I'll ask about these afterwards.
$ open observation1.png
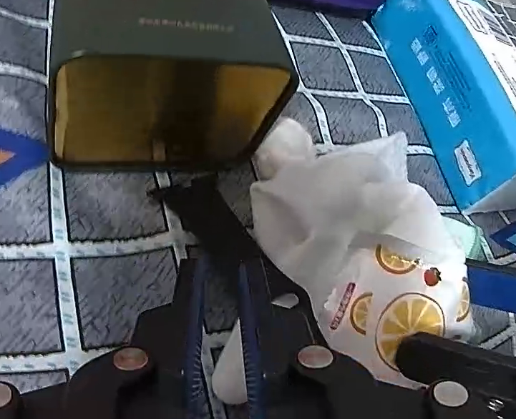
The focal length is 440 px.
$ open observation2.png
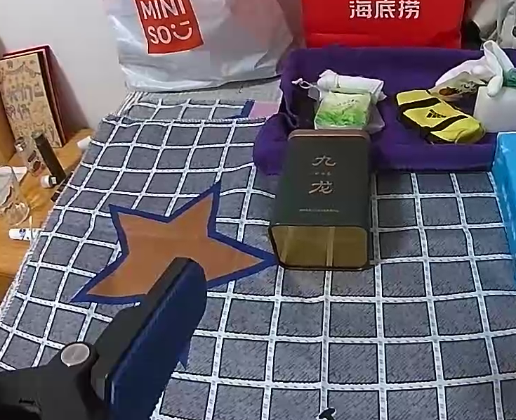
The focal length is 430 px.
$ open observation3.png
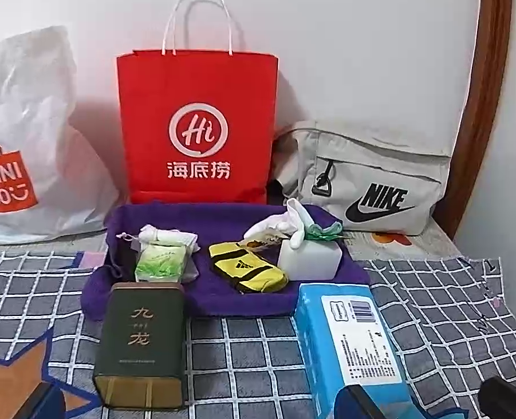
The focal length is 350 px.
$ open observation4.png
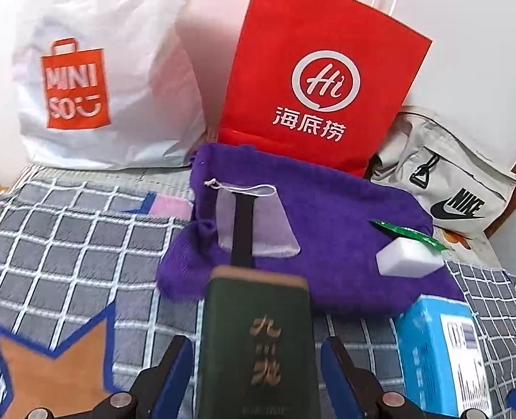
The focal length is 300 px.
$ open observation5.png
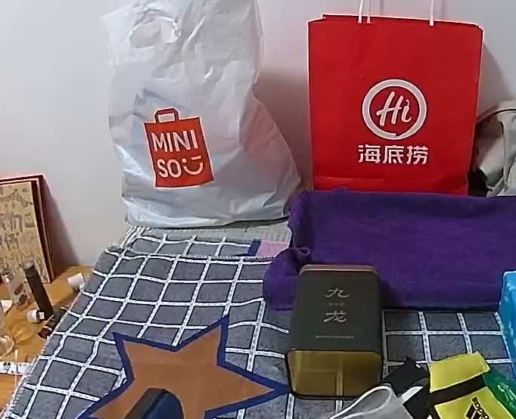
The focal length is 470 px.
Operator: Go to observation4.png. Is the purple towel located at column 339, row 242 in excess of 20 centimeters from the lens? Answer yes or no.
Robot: yes
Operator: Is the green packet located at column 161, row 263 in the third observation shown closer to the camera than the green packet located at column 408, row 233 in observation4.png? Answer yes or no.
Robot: no
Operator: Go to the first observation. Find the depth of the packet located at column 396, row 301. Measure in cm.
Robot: 15.1 centimeters
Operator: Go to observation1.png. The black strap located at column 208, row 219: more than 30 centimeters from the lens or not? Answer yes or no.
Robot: no
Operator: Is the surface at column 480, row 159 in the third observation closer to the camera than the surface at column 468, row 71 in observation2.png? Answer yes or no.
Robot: no
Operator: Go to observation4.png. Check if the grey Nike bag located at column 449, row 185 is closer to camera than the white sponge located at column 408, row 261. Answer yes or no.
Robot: no
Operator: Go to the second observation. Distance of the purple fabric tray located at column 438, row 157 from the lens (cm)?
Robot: 40.6 centimeters
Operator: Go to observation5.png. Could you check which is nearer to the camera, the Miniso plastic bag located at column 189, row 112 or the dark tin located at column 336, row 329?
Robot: the dark tin
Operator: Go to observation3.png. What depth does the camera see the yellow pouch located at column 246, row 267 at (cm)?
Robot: 45.3 centimeters
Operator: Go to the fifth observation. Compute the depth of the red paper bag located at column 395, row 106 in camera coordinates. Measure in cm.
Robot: 58.8 centimeters
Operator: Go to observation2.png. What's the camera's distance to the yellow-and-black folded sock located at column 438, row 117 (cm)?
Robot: 44.8 centimeters
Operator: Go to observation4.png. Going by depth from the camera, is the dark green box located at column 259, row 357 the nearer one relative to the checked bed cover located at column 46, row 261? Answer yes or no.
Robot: yes
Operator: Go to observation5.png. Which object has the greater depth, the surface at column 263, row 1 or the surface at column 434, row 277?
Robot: the surface at column 263, row 1
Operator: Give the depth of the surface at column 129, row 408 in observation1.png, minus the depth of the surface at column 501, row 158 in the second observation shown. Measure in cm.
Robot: -28.6 centimeters
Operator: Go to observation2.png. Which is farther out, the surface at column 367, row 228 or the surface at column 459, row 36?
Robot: the surface at column 459, row 36
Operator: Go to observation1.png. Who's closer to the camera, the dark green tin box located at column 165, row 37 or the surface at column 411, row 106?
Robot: the dark green tin box located at column 165, row 37
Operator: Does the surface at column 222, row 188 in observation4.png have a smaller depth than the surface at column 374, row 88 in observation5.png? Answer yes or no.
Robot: yes
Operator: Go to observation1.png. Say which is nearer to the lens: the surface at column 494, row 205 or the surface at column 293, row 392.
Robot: the surface at column 293, row 392
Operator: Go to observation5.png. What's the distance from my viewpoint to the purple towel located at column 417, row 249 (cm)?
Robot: 56.2 centimeters
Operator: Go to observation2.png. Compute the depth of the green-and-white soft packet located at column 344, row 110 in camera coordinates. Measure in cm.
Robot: 46.3 centimeters
